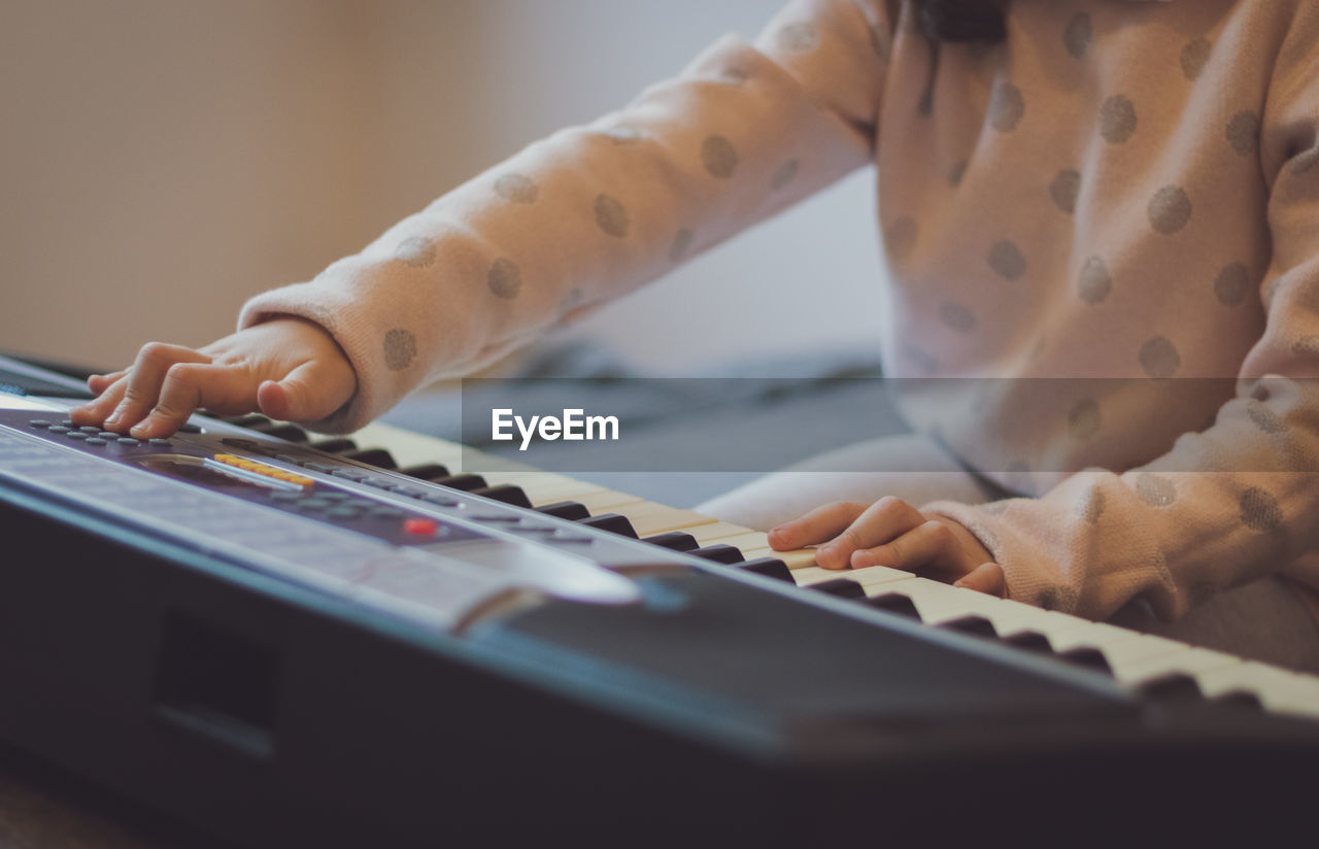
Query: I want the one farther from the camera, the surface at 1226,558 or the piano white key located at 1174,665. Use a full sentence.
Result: Between the surface at 1226,558 and the piano white key located at 1174,665, the more distant from the lens is the surface at 1226,558.
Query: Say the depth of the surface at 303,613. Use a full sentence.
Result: The surface at 303,613 appears at a camera distance of 26.0 inches.
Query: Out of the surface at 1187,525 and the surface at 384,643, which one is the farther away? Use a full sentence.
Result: Checking the surface at 1187,525 against the surface at 384,643, the farther from the camera turns out to be the surface at 1187,525.
